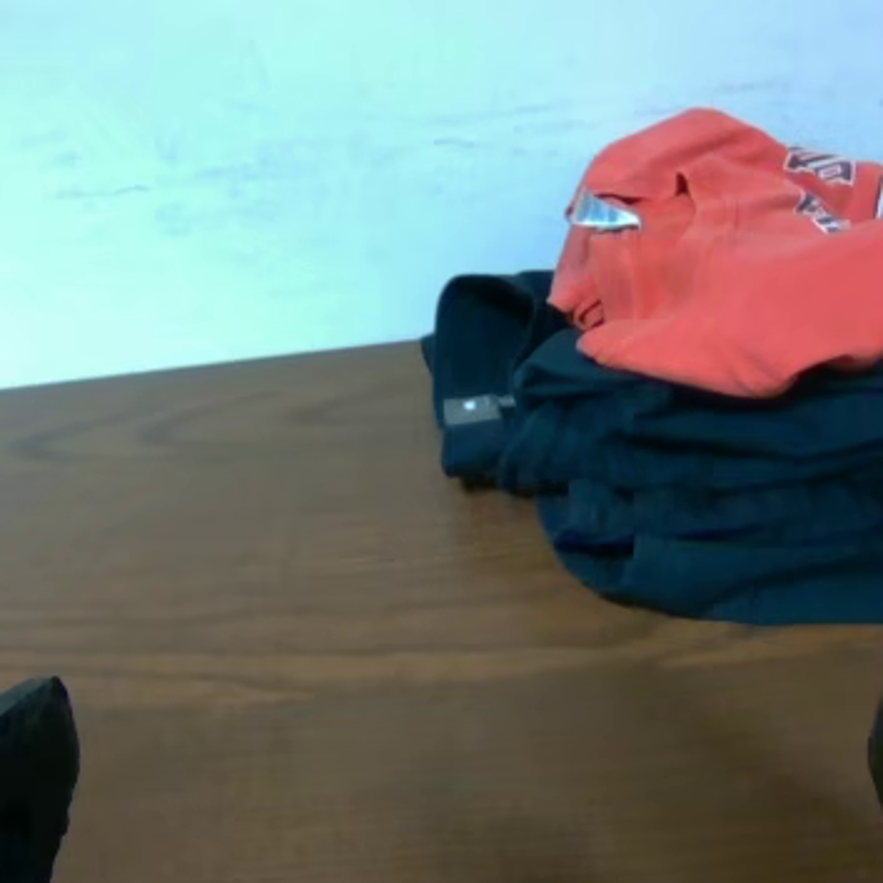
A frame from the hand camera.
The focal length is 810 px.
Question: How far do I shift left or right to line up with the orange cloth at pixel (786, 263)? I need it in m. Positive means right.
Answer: 0.130

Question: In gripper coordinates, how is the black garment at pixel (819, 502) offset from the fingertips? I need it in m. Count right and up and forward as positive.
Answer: [0.152, -0.098, 0.239]

